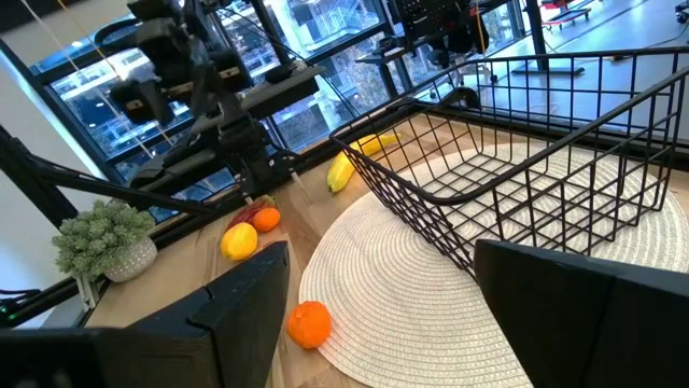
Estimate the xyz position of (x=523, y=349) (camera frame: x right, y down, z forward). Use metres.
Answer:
(0.041, 0.037, 0.082)

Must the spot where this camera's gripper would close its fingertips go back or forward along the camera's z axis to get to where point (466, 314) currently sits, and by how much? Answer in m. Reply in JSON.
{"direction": "forward", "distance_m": 0.176}

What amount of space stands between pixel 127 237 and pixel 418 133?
567mm

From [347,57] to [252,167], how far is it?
2952 mm

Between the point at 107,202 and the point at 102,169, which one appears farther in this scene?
the point at 102,169

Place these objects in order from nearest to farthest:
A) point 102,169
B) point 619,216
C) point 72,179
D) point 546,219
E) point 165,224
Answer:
1. point 619,216
2. point 546,219
3. point 72,179
4. point 165,224
5. point 102,169

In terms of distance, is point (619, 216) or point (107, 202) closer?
point (619, 216)

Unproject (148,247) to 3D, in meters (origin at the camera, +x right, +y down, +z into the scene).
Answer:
(-0.389, 0.100, 0.664)

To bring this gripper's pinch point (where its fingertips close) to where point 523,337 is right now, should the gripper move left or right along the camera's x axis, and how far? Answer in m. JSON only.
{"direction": "right", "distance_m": 0.030}

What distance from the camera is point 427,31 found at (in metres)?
2.544

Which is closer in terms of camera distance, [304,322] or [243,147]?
[304,322]

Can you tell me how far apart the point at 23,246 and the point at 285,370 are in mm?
3218

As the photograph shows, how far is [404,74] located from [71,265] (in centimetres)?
312.2

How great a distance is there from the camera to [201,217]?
29.33 inches

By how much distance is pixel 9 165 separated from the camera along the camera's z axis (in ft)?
1.941

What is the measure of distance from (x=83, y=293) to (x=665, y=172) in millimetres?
859

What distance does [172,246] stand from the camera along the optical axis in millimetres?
711

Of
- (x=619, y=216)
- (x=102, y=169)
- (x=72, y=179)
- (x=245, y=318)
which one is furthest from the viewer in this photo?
(x=102, y=169)

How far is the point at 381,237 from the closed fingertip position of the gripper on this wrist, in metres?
0.322

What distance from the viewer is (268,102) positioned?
45.86 inches

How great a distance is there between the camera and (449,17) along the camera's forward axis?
252.9 centimetres

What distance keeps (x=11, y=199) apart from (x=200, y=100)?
2.962 metres

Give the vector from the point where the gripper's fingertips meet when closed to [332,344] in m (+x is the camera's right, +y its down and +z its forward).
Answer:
(-0.028, 0.117, 0.208)

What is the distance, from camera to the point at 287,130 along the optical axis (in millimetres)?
3414

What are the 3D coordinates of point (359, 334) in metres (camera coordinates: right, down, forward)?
(0.007, 0.126, 0.314)

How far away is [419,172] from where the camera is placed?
0.532 m

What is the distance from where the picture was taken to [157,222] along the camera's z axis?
33.08 inches
